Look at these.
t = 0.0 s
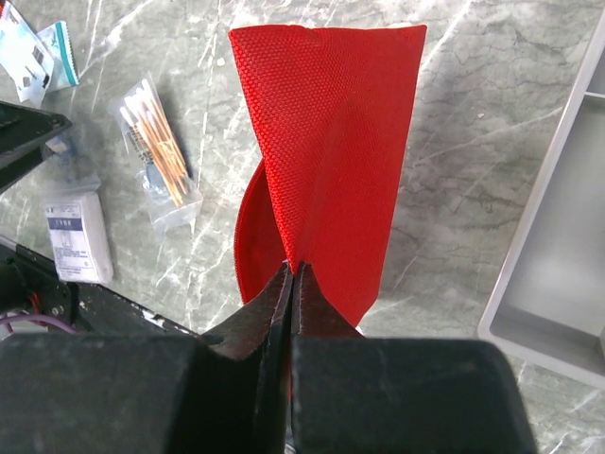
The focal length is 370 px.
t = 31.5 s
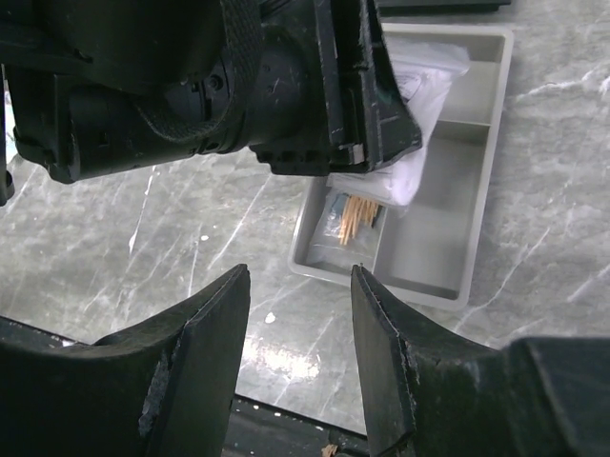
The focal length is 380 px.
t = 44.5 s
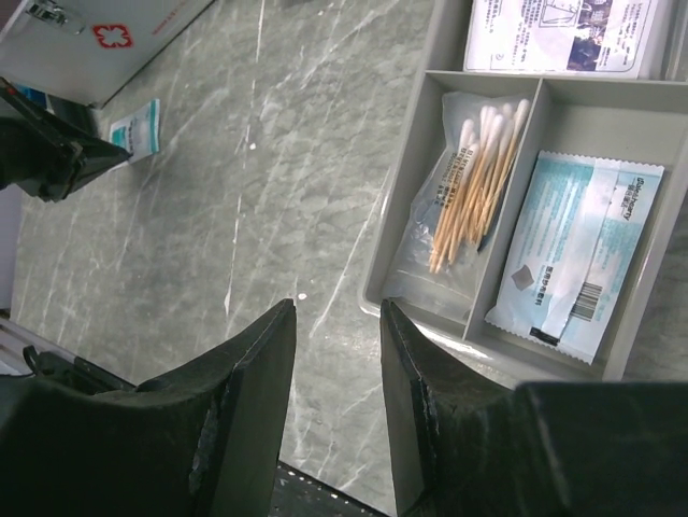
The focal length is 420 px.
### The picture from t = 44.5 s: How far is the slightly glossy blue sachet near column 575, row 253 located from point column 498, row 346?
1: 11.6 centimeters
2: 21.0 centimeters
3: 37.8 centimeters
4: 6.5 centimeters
4

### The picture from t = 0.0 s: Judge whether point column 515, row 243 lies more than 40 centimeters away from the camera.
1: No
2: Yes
1

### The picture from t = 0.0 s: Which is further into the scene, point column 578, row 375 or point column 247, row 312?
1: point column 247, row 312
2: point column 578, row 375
2

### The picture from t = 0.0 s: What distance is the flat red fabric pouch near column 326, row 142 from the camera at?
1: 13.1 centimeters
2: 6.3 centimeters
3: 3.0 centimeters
1

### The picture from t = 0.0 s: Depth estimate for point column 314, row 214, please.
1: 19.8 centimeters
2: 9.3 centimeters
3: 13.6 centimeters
3

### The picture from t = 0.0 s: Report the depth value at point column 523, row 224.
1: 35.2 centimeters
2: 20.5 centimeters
2

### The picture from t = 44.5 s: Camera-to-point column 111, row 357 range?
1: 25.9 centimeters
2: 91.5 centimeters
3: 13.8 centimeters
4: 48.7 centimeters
4

